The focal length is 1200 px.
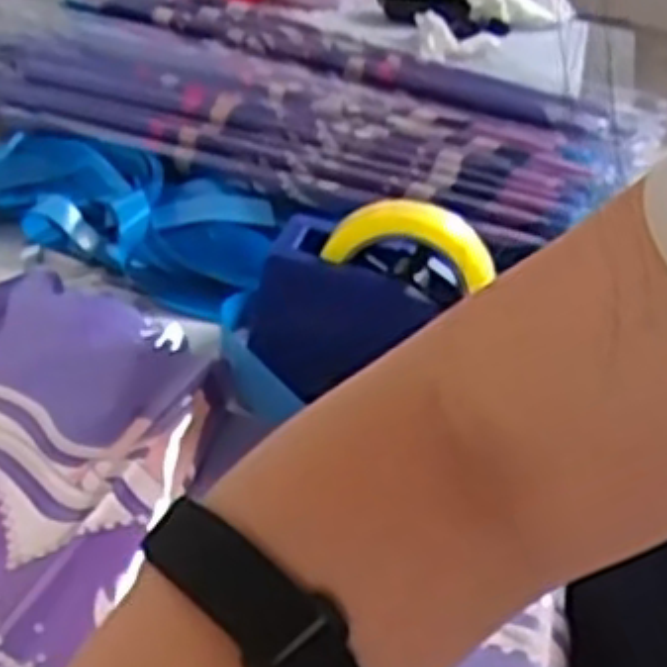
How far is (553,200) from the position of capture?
37.25 inches

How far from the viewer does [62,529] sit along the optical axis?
597mm

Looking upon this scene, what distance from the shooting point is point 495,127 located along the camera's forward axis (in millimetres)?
1027

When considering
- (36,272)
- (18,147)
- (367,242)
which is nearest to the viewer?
(367,242)

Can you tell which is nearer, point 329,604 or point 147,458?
point 329,604

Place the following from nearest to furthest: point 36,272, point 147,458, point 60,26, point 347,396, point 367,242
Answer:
point 347,396 → point 147,458 → point 367,242 → point 36,272 → point 60,26

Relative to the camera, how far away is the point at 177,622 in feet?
1.046

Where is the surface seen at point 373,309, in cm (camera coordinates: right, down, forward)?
(2.4, -1.5, 74.5)

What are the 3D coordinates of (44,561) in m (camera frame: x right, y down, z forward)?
(-0.140, 0.110, 0.578)

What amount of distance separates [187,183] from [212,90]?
11.2 centimetres

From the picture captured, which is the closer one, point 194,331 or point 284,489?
point 284,489

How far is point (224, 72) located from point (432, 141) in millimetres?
212

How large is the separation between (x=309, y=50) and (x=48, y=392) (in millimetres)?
562

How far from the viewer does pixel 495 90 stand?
1.150 metres

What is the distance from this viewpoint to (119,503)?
2.040ft

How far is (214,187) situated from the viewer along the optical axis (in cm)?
93.4

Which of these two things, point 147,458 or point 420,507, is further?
point 147,458

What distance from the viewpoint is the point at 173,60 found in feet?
3.500

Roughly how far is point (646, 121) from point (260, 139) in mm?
415

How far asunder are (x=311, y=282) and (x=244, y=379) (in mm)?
78

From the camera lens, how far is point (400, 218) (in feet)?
2.401

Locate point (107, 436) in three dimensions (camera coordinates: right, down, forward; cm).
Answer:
(-12.8, 5.8, 67.4)

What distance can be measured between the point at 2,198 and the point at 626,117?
603 mm
